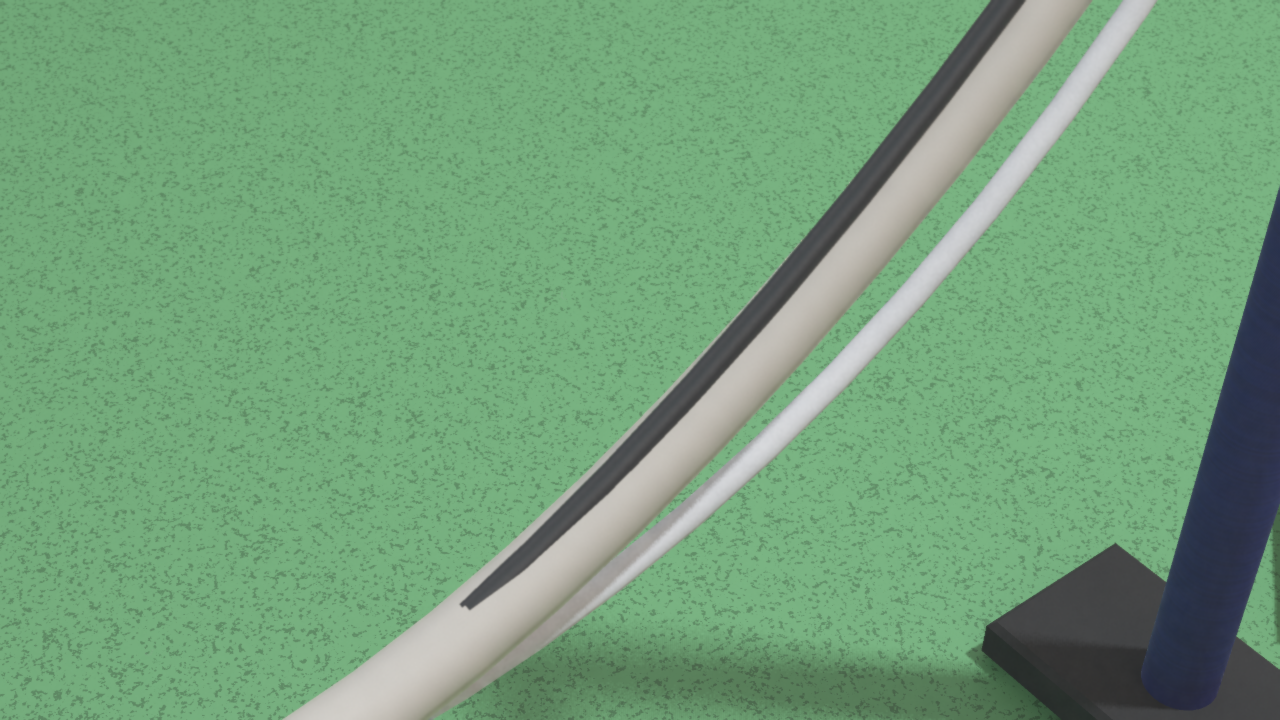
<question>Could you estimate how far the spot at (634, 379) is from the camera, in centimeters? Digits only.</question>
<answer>66.8</answer>
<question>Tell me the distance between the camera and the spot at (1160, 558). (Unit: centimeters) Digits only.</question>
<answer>60.9</answer>
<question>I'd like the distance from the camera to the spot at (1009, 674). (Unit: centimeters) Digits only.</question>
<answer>57.0</answer>
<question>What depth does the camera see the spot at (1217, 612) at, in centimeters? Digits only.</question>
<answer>51.8</answer>
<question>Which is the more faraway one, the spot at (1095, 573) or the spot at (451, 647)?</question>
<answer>spot at (1095, 573)</answer>
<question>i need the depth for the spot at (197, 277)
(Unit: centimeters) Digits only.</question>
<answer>70.5</answer>
